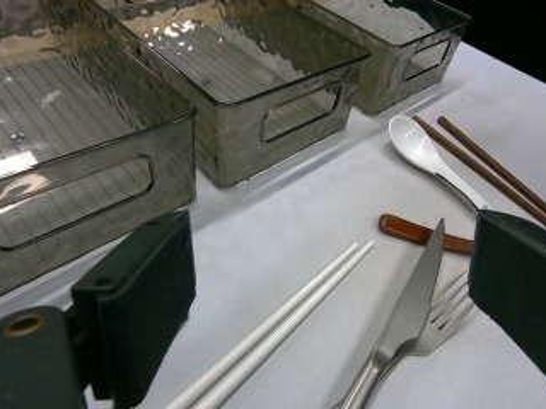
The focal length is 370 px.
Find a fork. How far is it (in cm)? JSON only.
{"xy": [453, 304], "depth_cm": 24.9}
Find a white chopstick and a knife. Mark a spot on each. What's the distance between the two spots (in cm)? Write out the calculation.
White chopstick: at (304, 300), depth ≈ 23.3 cm
Knife: at (408, 317), depth ≈ 22.2 cm
Gap across the image ≈ 6.3 cm
Depth gap = 23.3 − 22.2 = 1.1 cm
Distance = √(gap across the image² + depth gap²) = √(6.3² + 1.1²) = 6.4 cm
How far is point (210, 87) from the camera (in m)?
0.364
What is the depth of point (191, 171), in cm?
24.5
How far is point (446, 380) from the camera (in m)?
0.214
